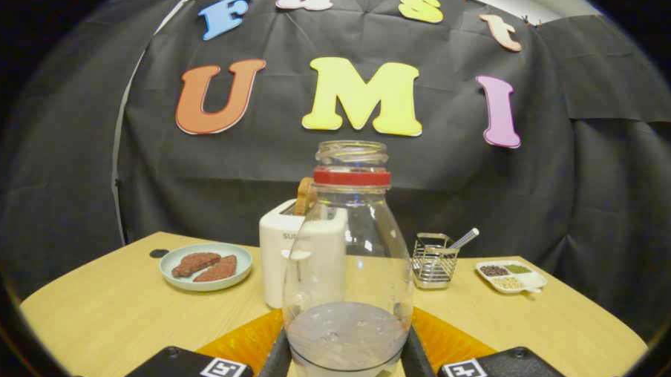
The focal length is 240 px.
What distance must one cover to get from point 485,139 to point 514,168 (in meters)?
0.154

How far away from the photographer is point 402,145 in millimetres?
660

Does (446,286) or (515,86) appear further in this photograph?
(515,86)

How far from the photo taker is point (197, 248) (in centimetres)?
50.9

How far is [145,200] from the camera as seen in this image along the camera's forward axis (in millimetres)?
699

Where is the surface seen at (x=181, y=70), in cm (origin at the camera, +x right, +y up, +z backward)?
(-59.8, 54.9, -69.6)

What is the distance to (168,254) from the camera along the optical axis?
1.427 ft

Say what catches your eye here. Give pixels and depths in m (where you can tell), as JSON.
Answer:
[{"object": "wooden table", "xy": [110, 310]}, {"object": "orange coaster", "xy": [451, 340], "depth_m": 0.079}, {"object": "pale plate", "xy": [206, 266], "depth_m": 0.453}, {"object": "wire basket", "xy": [435, 262]}, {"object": "small white spice dish", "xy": [511, 276], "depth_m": 0.401}, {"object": "white toaster", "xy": [280, 251], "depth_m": 0.300}]

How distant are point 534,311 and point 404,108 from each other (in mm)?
671

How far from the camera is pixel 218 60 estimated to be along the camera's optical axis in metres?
0.695

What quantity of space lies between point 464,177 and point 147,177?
3.504ft

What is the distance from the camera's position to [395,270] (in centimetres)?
8.9

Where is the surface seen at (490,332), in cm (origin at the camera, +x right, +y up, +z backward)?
(23.3, -24.1, -24.6)

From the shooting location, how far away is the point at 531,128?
0.643 meters

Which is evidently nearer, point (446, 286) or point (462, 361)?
point (462, 361)

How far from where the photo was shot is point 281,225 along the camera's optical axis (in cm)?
30.8

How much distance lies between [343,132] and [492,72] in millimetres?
631

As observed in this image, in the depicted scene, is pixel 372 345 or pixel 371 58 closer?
pixel 372 345
